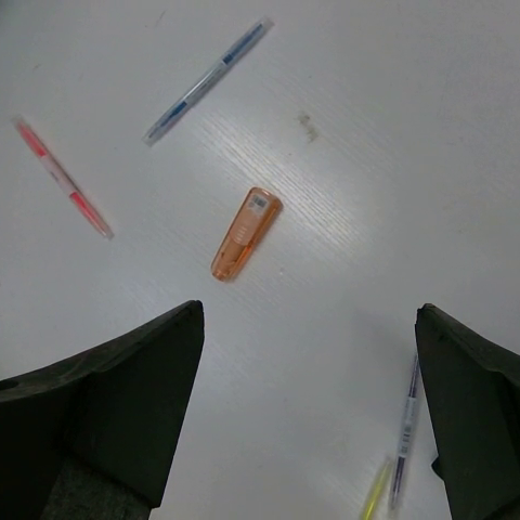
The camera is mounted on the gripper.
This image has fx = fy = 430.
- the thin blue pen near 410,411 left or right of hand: Right
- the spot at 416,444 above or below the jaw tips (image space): Below
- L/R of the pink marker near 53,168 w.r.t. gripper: Left
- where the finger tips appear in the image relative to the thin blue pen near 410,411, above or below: Above
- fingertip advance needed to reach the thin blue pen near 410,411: 4 centimetres
